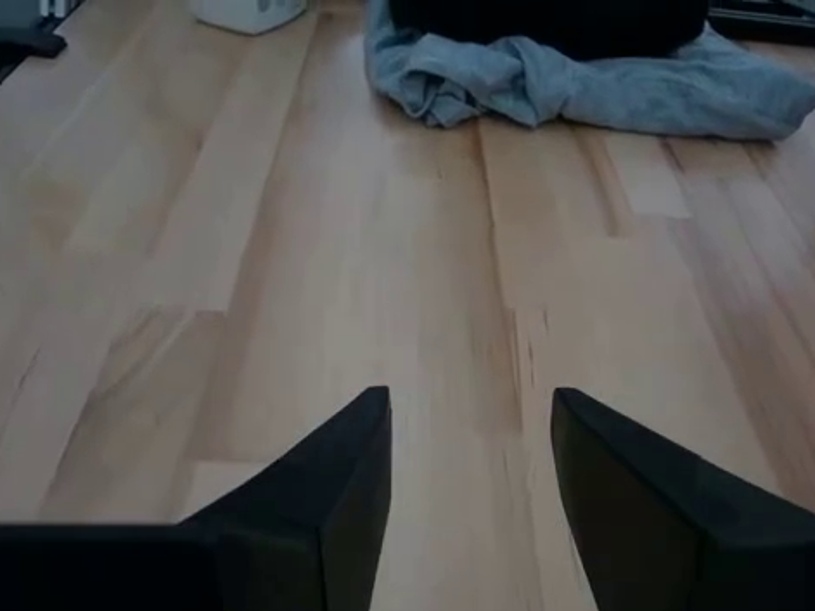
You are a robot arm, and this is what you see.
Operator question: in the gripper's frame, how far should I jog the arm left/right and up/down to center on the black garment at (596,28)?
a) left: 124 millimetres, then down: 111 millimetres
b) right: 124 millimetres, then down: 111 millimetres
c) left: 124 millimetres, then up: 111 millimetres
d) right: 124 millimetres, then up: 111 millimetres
d
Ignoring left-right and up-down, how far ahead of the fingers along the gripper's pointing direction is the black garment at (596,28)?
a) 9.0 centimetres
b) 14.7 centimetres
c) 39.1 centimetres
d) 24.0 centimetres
c
